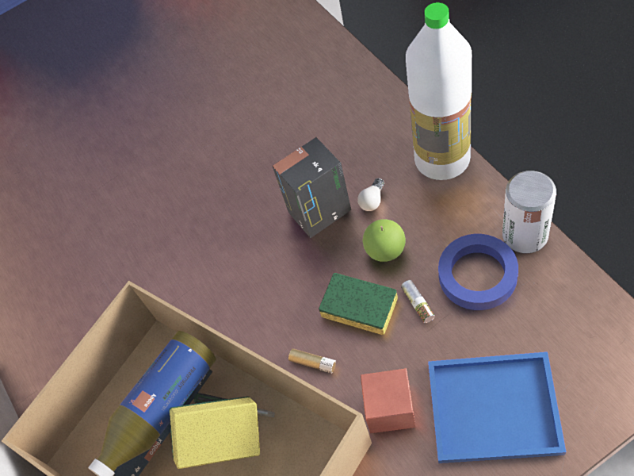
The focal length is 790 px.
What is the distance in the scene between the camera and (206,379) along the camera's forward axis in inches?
43.33

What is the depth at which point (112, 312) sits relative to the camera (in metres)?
1.091

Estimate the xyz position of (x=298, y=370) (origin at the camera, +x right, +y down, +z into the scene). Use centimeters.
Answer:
(-2.6, 18.8, 112.3)

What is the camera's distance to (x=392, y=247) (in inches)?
45.20

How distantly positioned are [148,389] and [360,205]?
430 mm

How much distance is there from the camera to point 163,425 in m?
1.006

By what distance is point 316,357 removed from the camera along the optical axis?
1.110 meters

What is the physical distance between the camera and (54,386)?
1049mm

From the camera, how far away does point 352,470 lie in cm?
102.3

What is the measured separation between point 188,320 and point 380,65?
1.957 feet

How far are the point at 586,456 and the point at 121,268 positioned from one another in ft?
2.409

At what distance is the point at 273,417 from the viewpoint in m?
1.090

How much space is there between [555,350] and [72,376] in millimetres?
656

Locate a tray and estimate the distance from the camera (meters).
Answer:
[495,408], 1.049 meters

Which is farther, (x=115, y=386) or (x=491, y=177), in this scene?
(x=491, y=177)

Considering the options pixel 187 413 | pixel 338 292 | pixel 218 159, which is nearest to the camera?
pixel 187 413

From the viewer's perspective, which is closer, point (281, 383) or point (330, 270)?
point (281, 383)

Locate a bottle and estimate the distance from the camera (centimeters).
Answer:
(153, 401), 99.6 centimeters

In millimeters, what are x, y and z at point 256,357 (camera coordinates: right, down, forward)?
(-77, 152, 1012)

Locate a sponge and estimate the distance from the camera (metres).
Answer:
(358, 303), 1.133 metres
